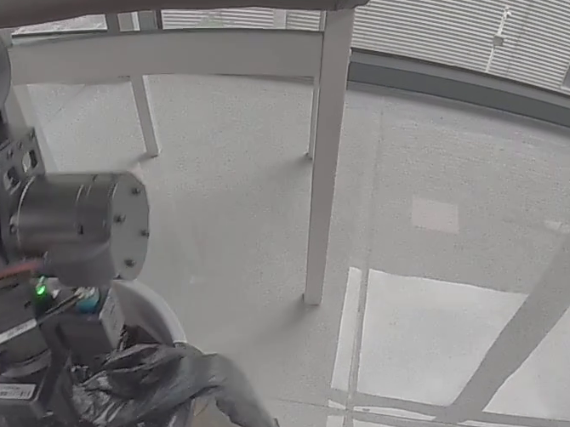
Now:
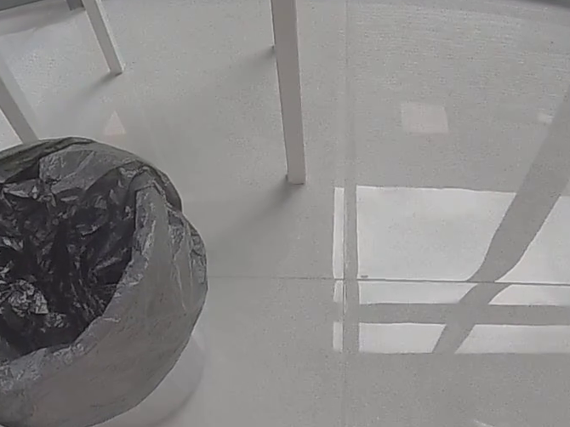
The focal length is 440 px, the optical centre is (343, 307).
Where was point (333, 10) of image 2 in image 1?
[366, 125]
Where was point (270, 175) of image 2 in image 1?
[287, 290]
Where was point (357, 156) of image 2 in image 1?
[371, 274]
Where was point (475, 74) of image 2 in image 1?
[494, 206]
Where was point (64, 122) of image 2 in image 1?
hidden
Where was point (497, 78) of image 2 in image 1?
[514, 212]
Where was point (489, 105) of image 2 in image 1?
[504, 239]
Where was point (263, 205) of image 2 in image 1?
[276, 319]
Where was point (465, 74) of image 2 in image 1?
[484, 205]
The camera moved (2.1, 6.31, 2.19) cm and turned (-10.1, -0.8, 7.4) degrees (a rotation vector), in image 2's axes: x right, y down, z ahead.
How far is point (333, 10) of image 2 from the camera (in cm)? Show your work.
Same point in image 1: (366, 125)
Lens distortion: too large to triangulate
Estimated depth: about 86.2 cm
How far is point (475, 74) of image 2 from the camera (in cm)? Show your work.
Same point in image 1: (494, 206)
Lens distortion: too large to triangulate
Estimated depth: about 77.0 cm
